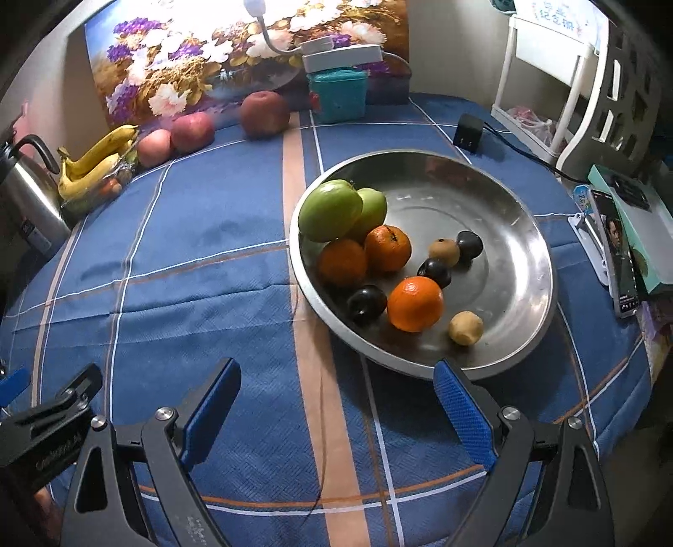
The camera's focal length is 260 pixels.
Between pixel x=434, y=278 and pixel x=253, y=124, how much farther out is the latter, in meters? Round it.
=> 0.12 m
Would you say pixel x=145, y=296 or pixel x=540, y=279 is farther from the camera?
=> Pixel x=145, y=296
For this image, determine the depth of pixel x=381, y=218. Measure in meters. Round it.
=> 0.20 m
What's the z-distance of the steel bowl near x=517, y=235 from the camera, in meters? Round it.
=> 0.21 m
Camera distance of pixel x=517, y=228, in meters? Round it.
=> 0.21 m
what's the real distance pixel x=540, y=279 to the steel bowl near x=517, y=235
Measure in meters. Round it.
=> 0.06 m
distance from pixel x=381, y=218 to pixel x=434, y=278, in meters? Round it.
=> 0.06 m
